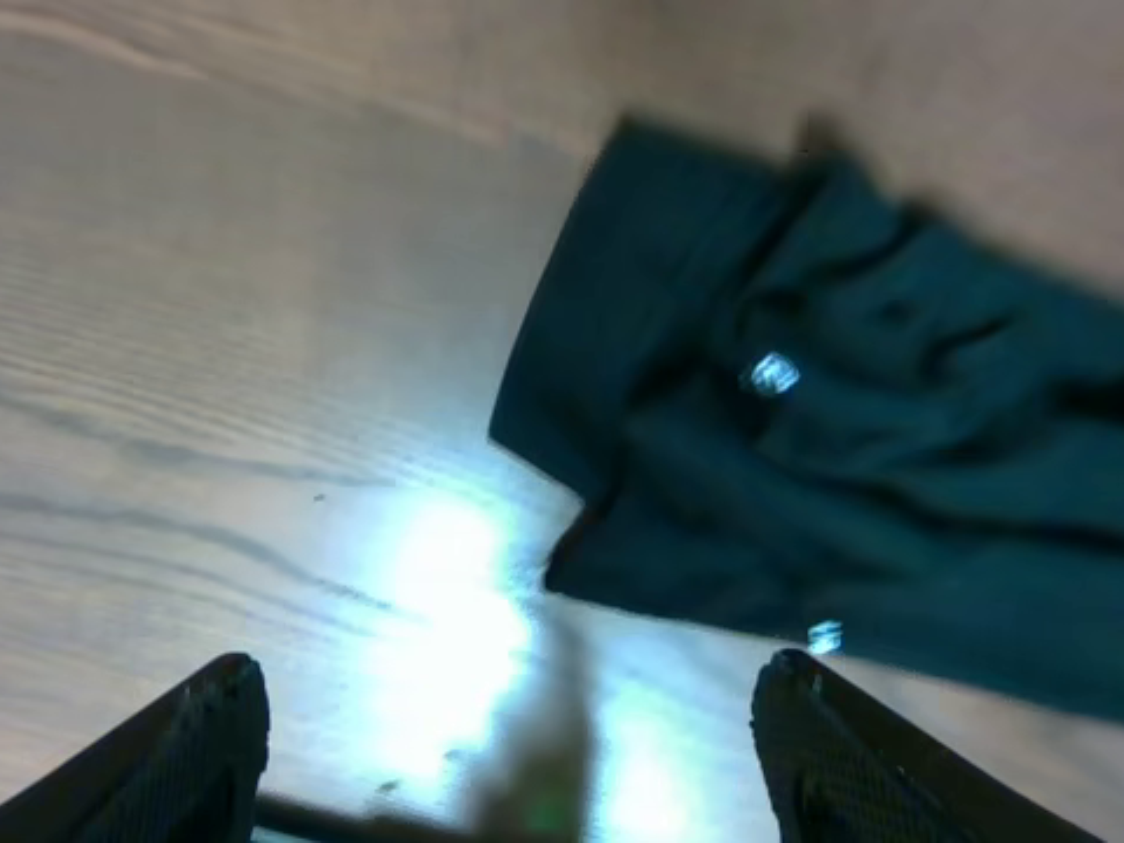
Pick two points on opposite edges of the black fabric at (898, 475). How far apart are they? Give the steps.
Physical span ≈ 21.4 cm
Edges: (858, 655), (955, 230)
Span in pixels = √((955 − 858)² + (655 − 230)²) = 436 px
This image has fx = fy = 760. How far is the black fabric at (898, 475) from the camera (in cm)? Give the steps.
Distance from the camera = focal length × physical span ÷ span in pixels = 760 × 21.4 ÷ 436 = 37.3 cm
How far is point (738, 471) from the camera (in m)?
0.376
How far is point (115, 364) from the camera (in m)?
0.407
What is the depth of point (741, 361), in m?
0.372
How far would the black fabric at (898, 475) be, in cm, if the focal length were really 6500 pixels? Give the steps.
Distance from the camera = focal length × physical span ÷ span in pixels = 6500 × 21.4 ÷ 436 = 319.0 cm
